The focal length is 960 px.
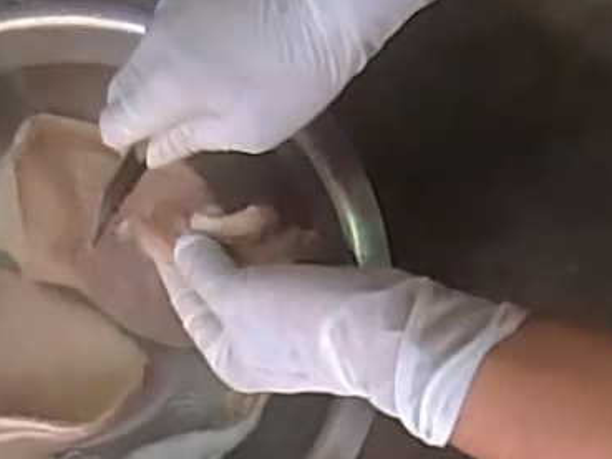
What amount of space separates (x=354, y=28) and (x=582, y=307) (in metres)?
0.292

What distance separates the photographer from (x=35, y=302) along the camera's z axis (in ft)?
1.764

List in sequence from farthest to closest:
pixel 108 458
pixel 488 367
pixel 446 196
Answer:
pixel 446 196, pixel 108 458, pixel 488 367

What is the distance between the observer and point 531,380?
35.5cm

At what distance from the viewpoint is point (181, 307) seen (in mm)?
460

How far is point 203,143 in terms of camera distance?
1.456 feet

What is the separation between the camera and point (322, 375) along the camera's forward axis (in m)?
0.399

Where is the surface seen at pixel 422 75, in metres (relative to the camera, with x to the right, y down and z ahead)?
(0.076, -0.102, 0.644)

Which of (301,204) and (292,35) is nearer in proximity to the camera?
(292,35)

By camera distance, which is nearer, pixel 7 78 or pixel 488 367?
pixel 488 367

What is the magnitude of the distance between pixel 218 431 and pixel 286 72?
0.214m

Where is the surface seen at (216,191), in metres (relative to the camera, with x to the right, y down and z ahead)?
(-0.051, -0.022, 0.538)

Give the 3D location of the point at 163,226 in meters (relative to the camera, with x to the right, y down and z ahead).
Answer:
(-0.070, -0.002, 0.467)

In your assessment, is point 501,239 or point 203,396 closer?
point 203,396

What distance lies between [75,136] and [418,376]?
0.973ft

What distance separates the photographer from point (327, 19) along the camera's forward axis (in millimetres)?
401

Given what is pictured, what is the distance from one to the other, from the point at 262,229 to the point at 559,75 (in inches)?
12.03

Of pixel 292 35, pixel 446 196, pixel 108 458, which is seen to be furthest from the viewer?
pixel 446 196

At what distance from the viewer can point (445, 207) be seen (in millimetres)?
620

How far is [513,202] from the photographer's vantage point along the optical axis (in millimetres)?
632

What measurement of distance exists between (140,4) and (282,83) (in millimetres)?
161

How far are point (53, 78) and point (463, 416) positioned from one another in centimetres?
32.9

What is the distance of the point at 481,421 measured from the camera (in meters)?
0.358
